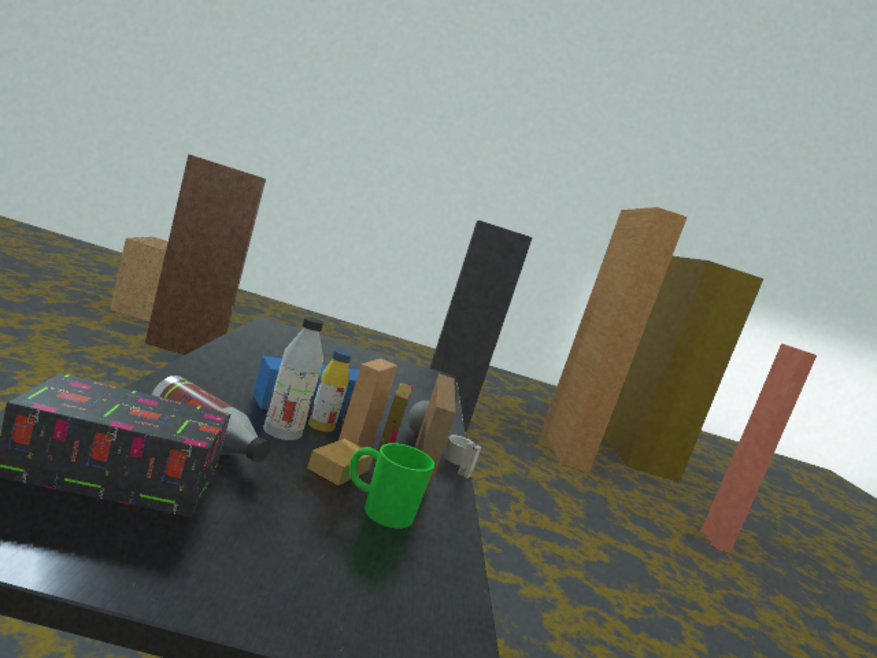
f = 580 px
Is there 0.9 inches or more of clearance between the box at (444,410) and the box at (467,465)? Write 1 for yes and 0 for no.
1

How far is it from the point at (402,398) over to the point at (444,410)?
4.4 inches.

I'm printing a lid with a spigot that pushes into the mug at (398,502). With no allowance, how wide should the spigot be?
2.7 inches.

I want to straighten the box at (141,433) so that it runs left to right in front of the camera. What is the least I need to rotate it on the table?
7°.

